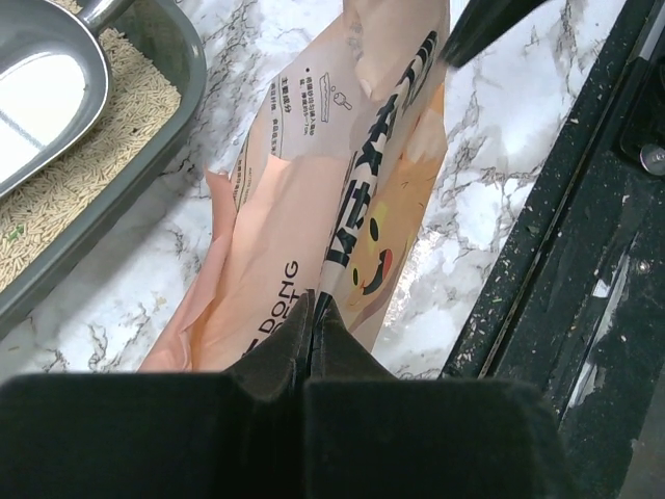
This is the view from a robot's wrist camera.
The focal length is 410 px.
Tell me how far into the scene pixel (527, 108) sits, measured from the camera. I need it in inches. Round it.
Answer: 14in
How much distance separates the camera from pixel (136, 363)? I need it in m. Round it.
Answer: 0.26m
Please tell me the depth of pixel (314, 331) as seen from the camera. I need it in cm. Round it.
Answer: 11cm
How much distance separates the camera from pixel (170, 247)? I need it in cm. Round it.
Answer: 27cm
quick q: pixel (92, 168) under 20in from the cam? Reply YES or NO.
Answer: YES
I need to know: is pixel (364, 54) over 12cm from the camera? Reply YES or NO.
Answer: YES
